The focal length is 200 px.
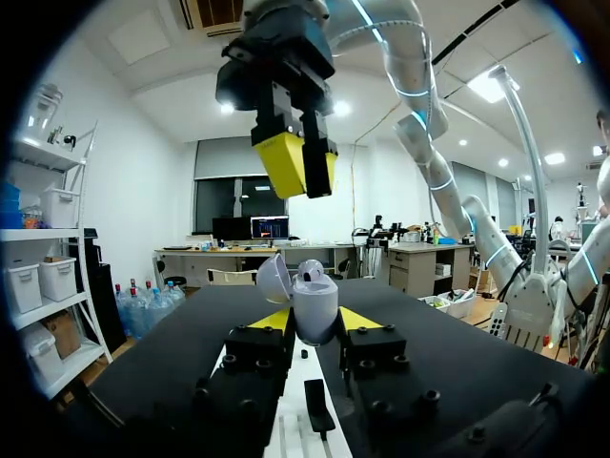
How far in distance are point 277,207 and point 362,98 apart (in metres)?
2.011

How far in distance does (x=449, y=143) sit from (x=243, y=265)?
3.974m

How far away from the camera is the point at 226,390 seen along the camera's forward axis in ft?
0.157

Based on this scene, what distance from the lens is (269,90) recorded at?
10.3cm

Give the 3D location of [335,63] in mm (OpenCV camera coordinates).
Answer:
(205, -1677, 1454)

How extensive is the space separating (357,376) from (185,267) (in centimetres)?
328.0

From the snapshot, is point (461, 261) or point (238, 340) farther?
point (461, 261)

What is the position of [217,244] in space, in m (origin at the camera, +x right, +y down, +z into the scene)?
(-1.187, 0.143, 2.272)

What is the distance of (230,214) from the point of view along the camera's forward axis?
9.776ft

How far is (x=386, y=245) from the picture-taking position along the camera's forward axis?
6.995 ft

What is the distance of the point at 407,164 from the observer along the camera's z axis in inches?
123.45

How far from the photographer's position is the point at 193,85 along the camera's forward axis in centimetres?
139.6

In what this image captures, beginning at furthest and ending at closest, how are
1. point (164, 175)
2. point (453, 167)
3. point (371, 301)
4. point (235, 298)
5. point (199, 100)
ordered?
point (453, 167) > point (164, 175) > point (199, 100) > point (235, 298) > point (371, 301)

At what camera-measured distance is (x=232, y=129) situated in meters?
2.580

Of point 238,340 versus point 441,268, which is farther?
point 441,268

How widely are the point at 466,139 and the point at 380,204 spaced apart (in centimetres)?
210.4

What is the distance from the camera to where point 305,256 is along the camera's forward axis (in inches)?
113.60

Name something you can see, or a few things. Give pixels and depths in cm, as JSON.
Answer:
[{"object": "case", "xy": [315, 303], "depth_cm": 10.2}]
